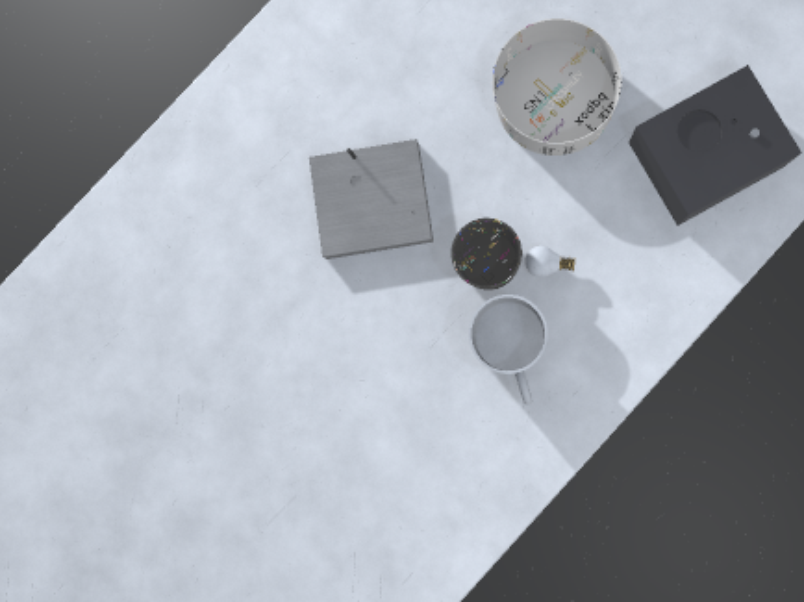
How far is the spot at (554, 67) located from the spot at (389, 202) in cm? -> roughly 25.2 centimetres
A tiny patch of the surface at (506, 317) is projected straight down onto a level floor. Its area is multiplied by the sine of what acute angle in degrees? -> roughly 90°
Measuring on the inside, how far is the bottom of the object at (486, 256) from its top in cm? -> roughly 6.7 centimetres
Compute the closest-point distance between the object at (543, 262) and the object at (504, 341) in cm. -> roughly 3.2 centimetres
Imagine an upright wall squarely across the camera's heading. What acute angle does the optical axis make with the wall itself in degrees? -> roughly 9°
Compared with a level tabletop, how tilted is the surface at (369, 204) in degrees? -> roughly 0°
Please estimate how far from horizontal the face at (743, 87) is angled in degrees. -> roughly 0°
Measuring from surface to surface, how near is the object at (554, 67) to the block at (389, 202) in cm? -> roughly 9.8 centimetres
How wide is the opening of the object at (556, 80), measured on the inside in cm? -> roughly 14.1 centimetres
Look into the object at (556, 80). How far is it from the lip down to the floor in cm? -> roughly 6.0 centimetres
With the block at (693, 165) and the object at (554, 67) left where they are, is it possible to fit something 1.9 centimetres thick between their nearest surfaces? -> yes
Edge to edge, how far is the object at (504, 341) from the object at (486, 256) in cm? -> roughly 1.0 centimetres
